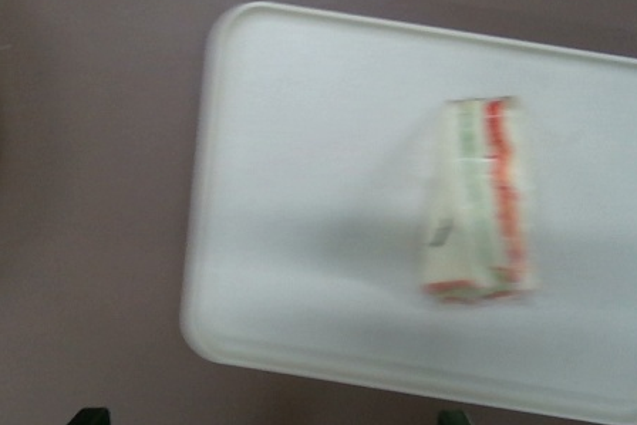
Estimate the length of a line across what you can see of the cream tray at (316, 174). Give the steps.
True size ≈ 26.6 cm
Edges: (439, 397), (495, 39)
Size in the image = sqrt((495 - 439)^2 + (397 - 39)^2) = 362 px
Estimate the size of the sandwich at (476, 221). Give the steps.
True size ≈ 14.6 cm
Edges: (474, 99), (478, 300)
Size in the image = sqrt((478 - 474)^2 + (300 - 99)^2) = 201 px
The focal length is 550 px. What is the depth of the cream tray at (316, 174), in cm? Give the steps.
Depth = focal length * true size / size in the image = 550 * 26.6 / 362 = 40.4 cm
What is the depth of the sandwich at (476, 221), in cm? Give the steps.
Depth = focal length * true size / size in the image = 550 * 14.6 / 201 = 40.0 cm
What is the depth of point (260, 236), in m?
0.409
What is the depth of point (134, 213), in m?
0.414
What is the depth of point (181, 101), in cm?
39.3
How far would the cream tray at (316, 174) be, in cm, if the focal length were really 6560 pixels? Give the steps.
Depth = focal length * true size / size in the image = 6560 * 26.6 / 362 = 482.0 cm
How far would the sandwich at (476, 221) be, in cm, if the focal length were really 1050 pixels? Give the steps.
Depth = focal length * true size / size in the image = 1050 * 14.6 / 201 = 76.3 cm
